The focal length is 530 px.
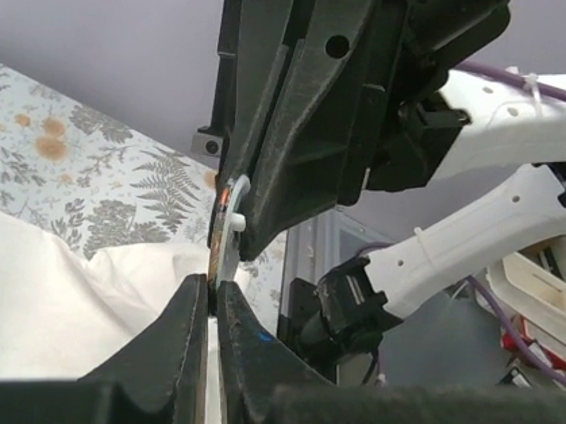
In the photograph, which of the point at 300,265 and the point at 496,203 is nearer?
the point at 496,203

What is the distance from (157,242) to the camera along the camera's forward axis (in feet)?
2.099

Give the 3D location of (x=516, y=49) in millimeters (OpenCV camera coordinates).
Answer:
(287, -201, 696)

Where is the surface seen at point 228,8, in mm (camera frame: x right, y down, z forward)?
(-22, -81, 212)

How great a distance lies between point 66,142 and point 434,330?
23.29 inches

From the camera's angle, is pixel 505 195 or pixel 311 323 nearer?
pixel 505 195

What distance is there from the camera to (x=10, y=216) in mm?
547

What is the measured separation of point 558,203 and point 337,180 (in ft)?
1.093

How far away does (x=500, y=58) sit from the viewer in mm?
704

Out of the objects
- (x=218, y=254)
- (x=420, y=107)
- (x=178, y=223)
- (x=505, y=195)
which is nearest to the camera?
(x=218, y=254)

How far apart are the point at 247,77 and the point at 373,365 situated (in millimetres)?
527

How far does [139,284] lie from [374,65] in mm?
414

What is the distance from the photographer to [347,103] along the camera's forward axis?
209mm

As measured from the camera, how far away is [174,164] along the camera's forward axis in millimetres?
751

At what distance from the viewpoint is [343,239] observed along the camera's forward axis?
85.0cm

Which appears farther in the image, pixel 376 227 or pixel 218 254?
pixel 376 227

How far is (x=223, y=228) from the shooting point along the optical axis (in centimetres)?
15.1

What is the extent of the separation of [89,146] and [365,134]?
0.547 metres

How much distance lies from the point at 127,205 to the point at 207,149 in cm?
44.3

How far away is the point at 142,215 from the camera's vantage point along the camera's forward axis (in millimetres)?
654

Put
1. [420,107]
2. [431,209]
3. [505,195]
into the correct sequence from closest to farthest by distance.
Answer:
[420,107], [505,195], [431,209]

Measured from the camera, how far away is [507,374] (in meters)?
0.796

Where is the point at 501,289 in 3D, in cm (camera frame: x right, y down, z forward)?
(35.1, 12.6, 89.9)
